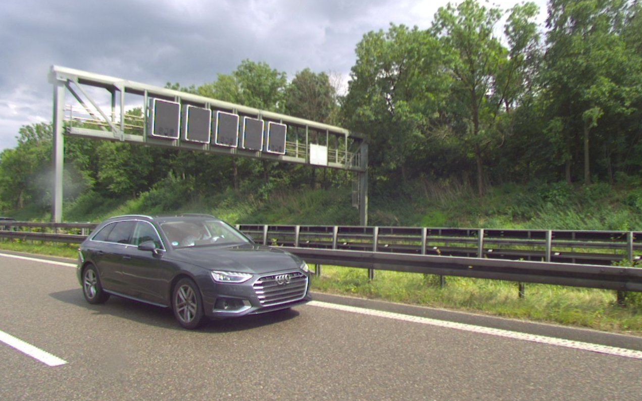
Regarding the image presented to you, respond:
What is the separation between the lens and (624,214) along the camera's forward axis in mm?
29227

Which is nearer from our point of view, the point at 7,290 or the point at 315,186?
the point at 7,290

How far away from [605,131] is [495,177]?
8.14 metres

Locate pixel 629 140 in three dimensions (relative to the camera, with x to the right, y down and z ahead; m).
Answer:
(21.61, -4.08, 34.87)

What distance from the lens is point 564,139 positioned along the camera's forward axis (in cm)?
3502

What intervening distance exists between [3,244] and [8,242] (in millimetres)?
376

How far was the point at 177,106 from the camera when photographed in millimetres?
26118

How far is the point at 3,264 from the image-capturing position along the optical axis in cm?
1534

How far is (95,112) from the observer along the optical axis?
78.1 ft

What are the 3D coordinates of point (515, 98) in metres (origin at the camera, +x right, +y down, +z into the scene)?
(15.06, -7.64, 38.80)

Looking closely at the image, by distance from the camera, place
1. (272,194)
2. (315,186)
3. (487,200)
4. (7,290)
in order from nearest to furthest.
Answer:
(7,290) < (487,200) < (272,194) < (315,186)

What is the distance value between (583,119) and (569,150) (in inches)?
214

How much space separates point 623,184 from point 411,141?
15534mm

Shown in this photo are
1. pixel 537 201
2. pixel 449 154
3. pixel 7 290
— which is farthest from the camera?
pixel 449 154

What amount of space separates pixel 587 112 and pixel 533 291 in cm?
2562

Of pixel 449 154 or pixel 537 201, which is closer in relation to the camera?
pixel 537 201

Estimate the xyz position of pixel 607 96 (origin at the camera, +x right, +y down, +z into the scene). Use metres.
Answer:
(17.34, -6.11, 30.21)

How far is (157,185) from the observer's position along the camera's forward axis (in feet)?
246

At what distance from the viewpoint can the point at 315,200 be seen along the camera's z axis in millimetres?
48491

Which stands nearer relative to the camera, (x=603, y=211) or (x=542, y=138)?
(x=603, y=211)

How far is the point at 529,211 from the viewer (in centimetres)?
3299

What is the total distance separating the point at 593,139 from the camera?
35.9 meters

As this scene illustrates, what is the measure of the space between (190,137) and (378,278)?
20.2 metres
